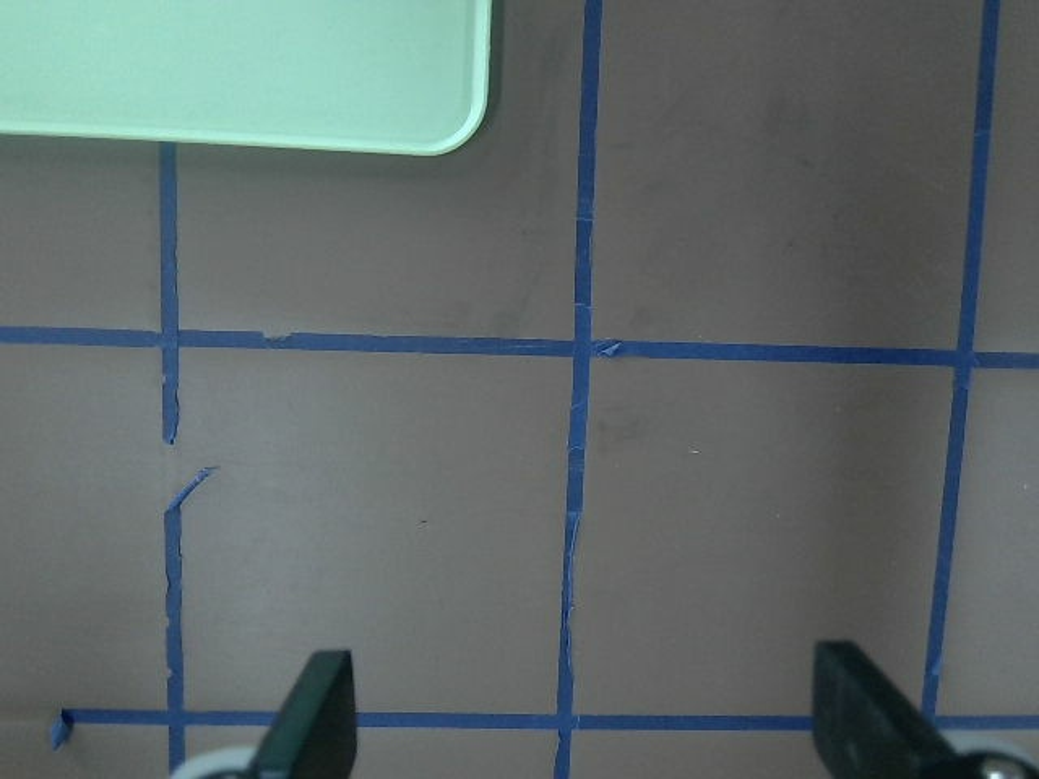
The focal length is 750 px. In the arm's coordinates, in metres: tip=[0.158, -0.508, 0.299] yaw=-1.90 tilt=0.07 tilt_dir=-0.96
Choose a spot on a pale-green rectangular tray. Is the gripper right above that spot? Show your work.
Pale-green rectangular tray: at (309, 73)
Where the gripper would land: (526, 465)
Error right in the picture ≈ -0.119 m
Error up in the picture ≈ 0.229 m
Picture right, in the arm's axes = (cos(yaw), sin(yaw)) = (cos(-1.90), sin(-1.90)) = (-0.323, -0.946)
Picture up, in the arm's axes = (-sin(yaw), cos(yaw)) = (0.946, -0.323)
Move = error right · picture right + error up · picture up = -0.119 · (-0.323, -0.946) + 0.229 · (0.946, -0.323) = (0.255, 0.039) m
New position = tip + move = (0.158, -0.508) + (0.255, 0.039) = (0.413, -0.469) m
Length of the move = √(0.255² + 0.039²) = 0.258 m
Lined up (within 0.02 m)? 0.258 ≥ 0.02, so no
